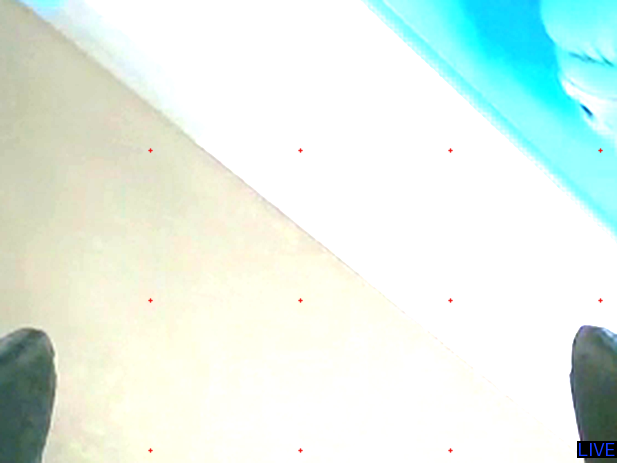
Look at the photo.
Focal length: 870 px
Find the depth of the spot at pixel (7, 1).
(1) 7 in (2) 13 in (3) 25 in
1
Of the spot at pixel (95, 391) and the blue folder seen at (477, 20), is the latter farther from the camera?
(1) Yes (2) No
2
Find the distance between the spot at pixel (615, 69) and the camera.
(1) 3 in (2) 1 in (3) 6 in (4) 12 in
3
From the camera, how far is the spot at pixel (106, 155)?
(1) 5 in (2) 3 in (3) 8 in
3
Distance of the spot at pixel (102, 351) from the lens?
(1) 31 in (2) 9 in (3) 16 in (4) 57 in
2
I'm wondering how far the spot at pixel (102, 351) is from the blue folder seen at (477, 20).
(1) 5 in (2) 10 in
1
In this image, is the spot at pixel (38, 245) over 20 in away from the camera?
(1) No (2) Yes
1
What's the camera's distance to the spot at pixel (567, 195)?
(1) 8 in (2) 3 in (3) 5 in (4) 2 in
1
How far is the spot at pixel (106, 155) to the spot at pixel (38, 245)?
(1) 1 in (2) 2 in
1
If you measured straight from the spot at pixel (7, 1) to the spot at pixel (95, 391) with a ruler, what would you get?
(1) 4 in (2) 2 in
1
